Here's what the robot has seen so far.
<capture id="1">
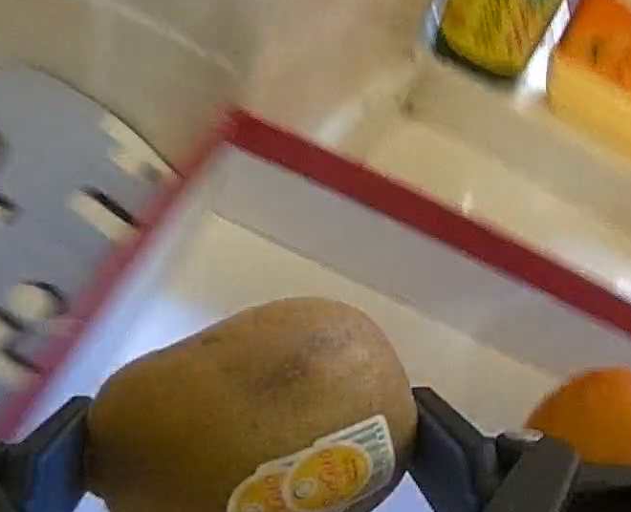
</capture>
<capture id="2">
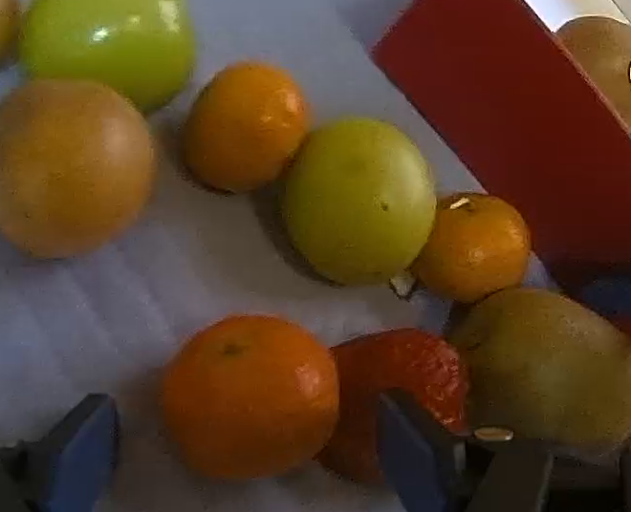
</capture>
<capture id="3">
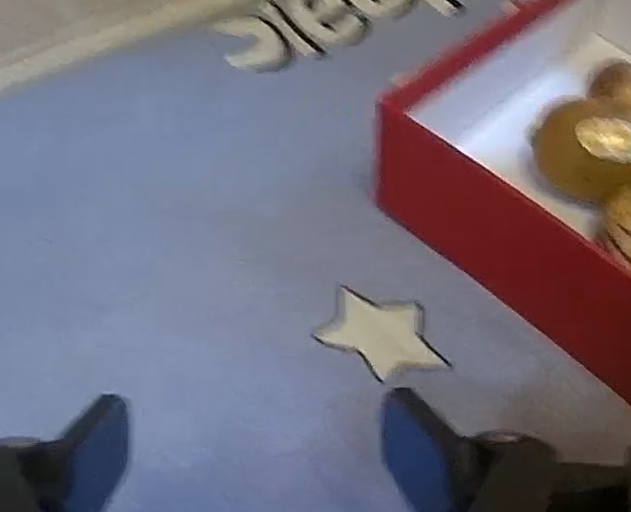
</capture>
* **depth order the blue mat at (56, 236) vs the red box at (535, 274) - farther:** the blue mat
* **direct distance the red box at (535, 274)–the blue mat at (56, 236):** 0.232 meters
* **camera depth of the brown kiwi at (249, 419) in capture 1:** 0.116 meters
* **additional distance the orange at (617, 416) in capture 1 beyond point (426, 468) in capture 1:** 0.061 meters
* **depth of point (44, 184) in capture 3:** 0.369 meters
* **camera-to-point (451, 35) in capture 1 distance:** 0.490 meters
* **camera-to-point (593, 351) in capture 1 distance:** 0.315 meters
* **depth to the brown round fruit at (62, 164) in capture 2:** 0.148 meters
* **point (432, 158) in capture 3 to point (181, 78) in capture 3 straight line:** 0.193 meters
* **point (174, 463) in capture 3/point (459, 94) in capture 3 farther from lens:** point (459, 94) in capture 3
